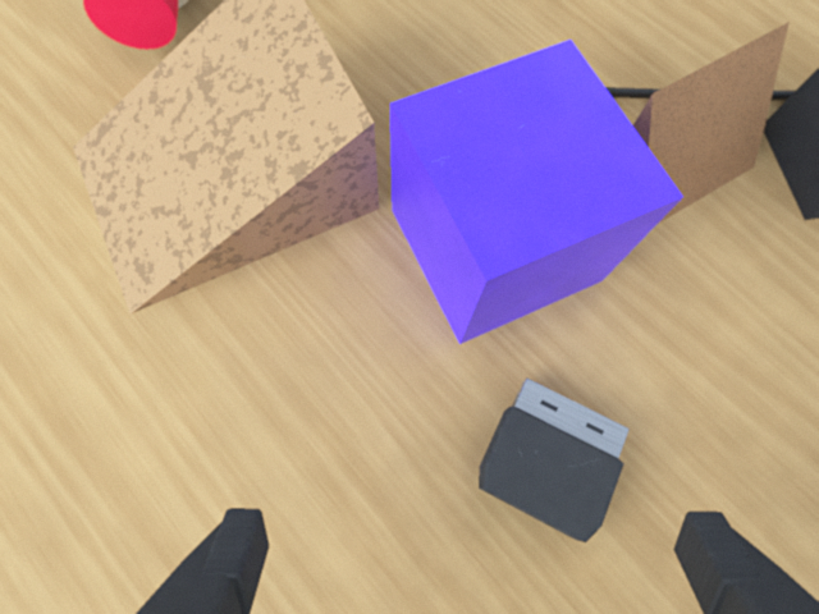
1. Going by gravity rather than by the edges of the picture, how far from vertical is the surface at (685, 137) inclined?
About 30°
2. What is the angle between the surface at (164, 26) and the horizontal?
About 90°
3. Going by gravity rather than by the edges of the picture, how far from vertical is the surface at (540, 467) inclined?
About 90°
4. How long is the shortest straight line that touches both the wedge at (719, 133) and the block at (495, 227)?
About 2 cm
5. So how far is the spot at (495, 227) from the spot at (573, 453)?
About 7 cm
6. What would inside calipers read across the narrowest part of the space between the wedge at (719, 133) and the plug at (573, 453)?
About 7 cm
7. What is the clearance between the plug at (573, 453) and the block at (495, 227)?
About 2 cm
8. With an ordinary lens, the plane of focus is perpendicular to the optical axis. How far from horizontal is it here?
About 20°
